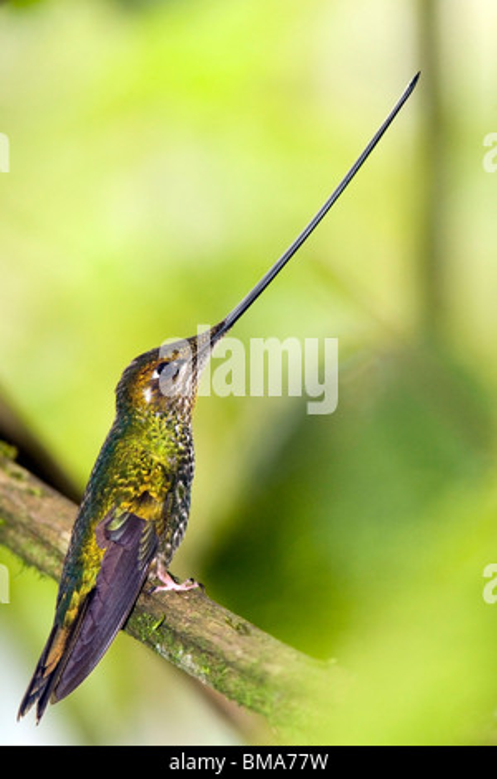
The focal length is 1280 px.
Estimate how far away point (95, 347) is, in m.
0.47
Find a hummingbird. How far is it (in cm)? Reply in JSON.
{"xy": [143, 491], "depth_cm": 36.8}
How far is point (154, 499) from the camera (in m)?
0.37
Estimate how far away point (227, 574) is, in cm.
38.4
